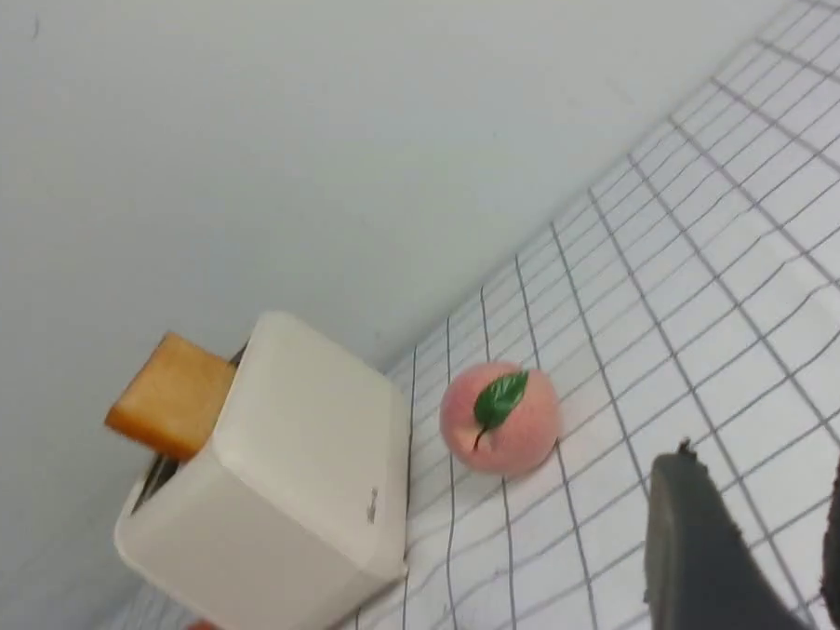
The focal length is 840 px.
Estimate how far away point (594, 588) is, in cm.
41.2
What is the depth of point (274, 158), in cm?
75.8
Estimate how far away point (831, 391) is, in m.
0.377
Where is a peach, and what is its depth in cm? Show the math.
Position in the image: (500, 419)
Edge pixels: (440, 419), (560, 419)
Apparent size = 560 - 440 = 120 px
Physical size ≈ 7.3 cm
Depth = focal length · physical size / apparent size = 840 · 7.3 / 120 = 51.1 cm
